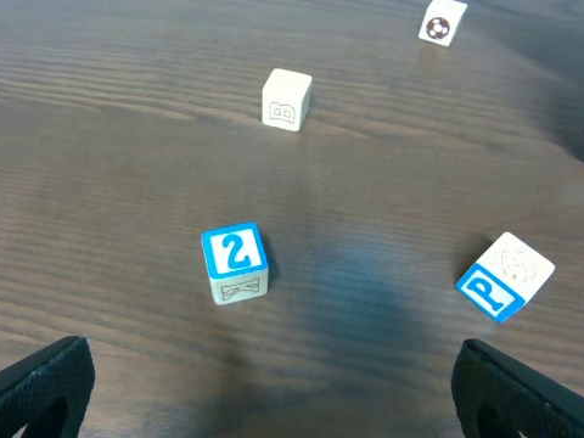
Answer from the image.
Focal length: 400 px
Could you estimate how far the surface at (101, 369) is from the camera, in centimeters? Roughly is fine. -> The surface at (101, 369) sits about 19 centimeters away.
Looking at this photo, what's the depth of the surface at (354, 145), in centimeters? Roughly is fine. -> I'd say 30 centimeters.
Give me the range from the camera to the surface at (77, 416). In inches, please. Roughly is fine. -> It's roughly 3 inches from the lens.
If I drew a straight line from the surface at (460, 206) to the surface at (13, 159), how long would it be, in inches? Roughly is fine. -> My estimate is 12 inches.
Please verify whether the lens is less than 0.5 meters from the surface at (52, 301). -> yes
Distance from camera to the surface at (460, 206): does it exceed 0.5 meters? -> no
